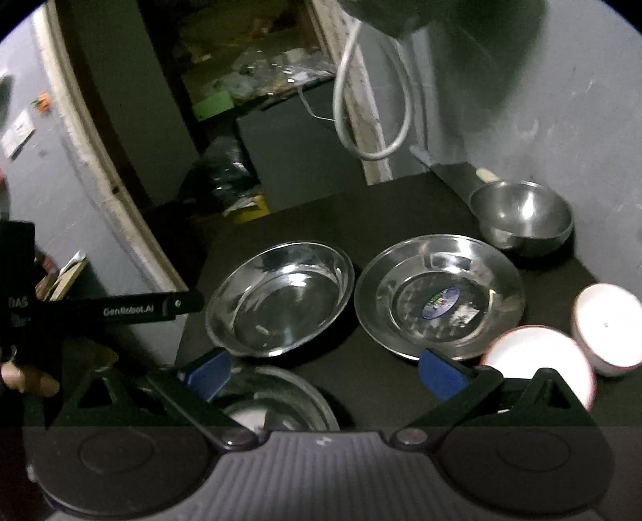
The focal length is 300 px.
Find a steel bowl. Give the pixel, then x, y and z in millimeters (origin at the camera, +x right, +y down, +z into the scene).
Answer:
(521, 221), at (226, -68, 285)

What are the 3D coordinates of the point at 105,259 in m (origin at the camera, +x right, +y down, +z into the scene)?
(-0.720, -0.067, 0.778)

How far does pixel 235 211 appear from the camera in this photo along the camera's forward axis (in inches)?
64.26

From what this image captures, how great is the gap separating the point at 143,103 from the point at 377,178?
5.071 feet

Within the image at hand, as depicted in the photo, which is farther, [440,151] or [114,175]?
[114,175]

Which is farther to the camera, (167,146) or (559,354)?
(167,146)

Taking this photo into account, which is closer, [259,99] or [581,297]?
[581,297]

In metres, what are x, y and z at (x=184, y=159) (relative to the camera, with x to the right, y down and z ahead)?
(-0.906, -0.772, 1.648)

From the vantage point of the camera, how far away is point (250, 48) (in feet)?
4.559

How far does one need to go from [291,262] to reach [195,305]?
0.478 ft

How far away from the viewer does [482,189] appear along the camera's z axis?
1.006 feet

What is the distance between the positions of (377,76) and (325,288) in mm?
552

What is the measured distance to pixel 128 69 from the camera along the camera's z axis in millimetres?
1123

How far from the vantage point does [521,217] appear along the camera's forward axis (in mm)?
286

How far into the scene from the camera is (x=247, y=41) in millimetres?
1338

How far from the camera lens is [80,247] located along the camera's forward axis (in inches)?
28.84

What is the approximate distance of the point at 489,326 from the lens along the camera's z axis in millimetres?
222

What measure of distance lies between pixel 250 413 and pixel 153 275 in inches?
32.27

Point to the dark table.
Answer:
(401, 209)
